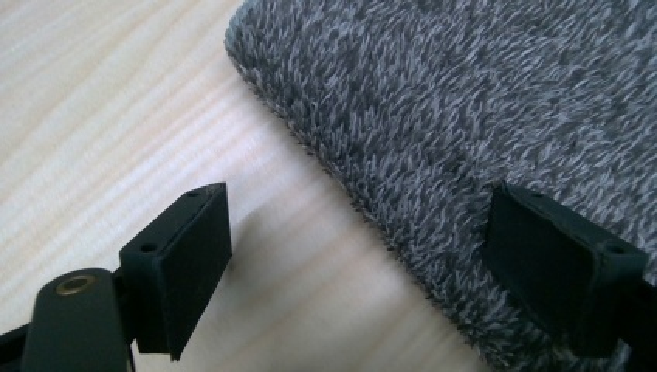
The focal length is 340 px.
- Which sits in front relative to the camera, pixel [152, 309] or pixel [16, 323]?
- Closer: pixel [152, 309]
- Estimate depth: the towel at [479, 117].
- The towel at [479, 117] sits about 10.0 centimeters away.
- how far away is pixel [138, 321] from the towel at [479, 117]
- Approximately 10.1 centimeters.
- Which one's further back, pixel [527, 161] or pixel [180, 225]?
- Pixel [527, 161] is further.
